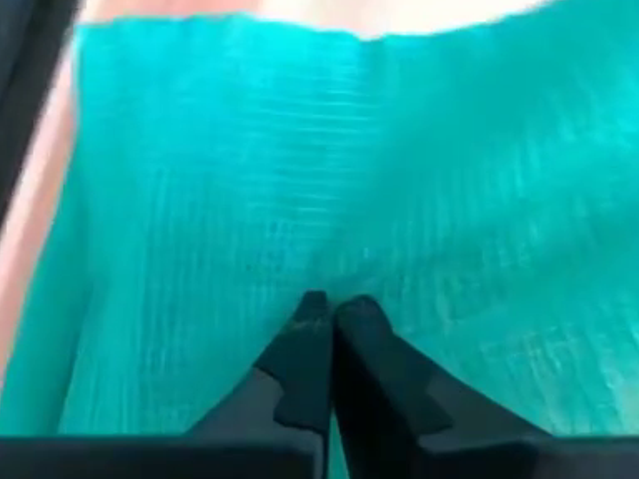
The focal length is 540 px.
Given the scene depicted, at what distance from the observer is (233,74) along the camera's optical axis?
11.4 cm

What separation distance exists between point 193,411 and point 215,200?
0.041 metres

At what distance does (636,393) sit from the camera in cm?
10.1

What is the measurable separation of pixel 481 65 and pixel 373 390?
0.246 feet

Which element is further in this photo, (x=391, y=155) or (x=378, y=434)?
(x=391, y=155)

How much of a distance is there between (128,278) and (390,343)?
0.054m

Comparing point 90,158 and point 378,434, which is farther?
point 90,158

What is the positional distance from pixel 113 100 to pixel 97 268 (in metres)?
0.036

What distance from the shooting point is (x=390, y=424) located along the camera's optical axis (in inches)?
2.69

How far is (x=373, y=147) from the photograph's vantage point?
0.367ft

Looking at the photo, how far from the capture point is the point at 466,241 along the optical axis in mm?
107

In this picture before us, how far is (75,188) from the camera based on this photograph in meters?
0.110

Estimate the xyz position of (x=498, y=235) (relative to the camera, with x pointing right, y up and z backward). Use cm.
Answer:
(3.4, 0.1, -10.7)

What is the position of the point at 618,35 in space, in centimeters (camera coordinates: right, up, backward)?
(6.1, 4.2, -11.3)

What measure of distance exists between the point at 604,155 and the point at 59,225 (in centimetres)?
11.2

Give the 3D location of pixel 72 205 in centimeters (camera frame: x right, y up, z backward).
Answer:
(-5.2, 0.7, -11.0)

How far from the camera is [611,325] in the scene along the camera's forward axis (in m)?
0.103

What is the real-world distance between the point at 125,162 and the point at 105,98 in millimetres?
15

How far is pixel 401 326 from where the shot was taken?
10.3cm

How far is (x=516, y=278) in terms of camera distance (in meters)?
0.105
